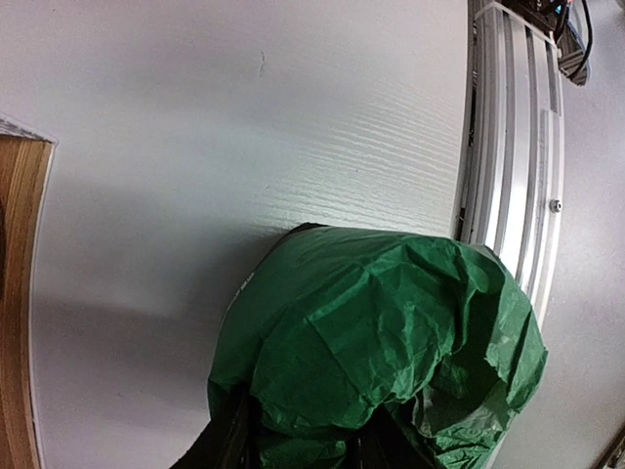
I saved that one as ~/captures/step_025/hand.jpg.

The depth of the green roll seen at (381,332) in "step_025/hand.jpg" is 2.8 in.
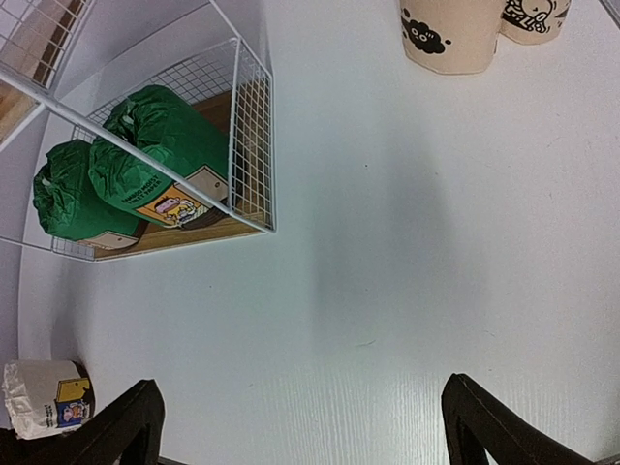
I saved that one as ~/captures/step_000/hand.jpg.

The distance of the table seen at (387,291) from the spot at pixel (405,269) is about 0.9 in.
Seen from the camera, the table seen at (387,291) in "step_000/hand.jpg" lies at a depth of 11.0 in.
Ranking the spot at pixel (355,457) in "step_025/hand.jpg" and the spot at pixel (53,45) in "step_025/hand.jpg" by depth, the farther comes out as the spot at pixel (53,45) in "step_025/hand.jpg".
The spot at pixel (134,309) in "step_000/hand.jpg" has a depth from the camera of 15.1 in.
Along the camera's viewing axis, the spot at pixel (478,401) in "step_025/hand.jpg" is 3.0 in out.
